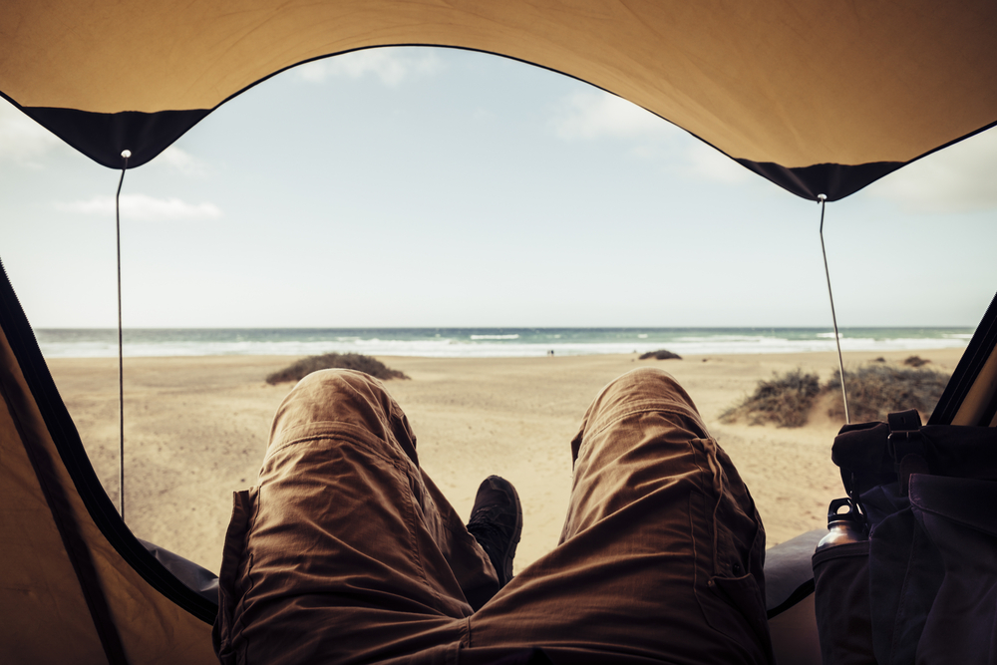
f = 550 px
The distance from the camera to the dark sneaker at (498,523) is 113.1 cm.
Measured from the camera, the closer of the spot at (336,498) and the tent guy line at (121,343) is the spot at (336,498).
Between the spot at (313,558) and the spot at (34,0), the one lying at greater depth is the spot at (34,0).
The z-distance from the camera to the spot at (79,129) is 105.1 cm.
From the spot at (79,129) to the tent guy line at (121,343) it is 42.3 cm.
